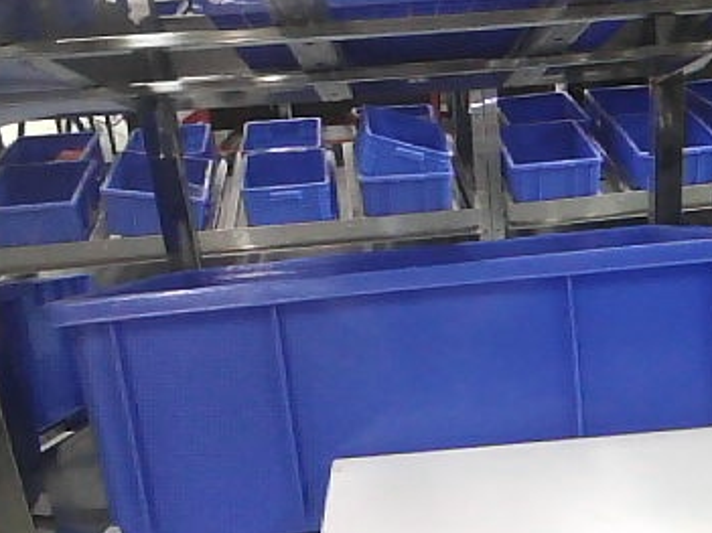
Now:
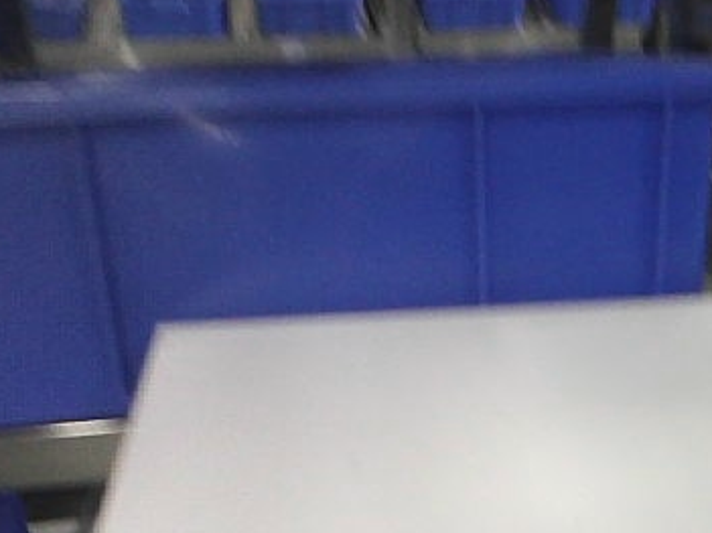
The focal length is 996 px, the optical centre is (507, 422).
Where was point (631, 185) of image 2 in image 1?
[694, 333]
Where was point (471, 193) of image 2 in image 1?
[565, 346]
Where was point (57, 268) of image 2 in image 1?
[255, 418]
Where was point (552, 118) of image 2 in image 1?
[627, 286]
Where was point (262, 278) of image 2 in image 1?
[406, 419]
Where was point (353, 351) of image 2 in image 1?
[478, 471]
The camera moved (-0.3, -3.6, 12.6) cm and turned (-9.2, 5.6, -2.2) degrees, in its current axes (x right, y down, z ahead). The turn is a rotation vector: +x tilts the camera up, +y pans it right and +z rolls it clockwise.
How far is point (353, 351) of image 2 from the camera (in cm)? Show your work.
Match in image 1: (478, 471)
Lens distortion: small
Without the rotation = (478, 471) rotated by (9.2, -5.6, 2.2) degrees = (381, 307)
Disparity in y = 307 - 351 = -44 px
Pixels from centre = 307 - 422 = -115 px
Depth = (focal length * move down - pixels from centre * move ahead) / disparity = (996 * (-3.6) - (-115) * 12.6) / (-44) = (-3585.6 - (-1449)) / (-44) = -2136.6 / (-44) = 48.6 cm
